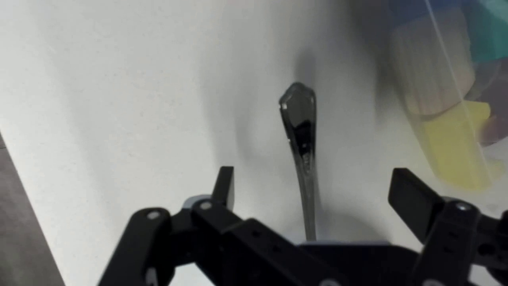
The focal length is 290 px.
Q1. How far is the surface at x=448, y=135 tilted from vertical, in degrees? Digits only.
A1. 46

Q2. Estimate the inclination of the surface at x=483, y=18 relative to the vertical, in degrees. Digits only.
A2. 73

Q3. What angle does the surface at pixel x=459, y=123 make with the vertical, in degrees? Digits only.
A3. 59

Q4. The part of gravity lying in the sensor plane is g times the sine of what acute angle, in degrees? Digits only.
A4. 21

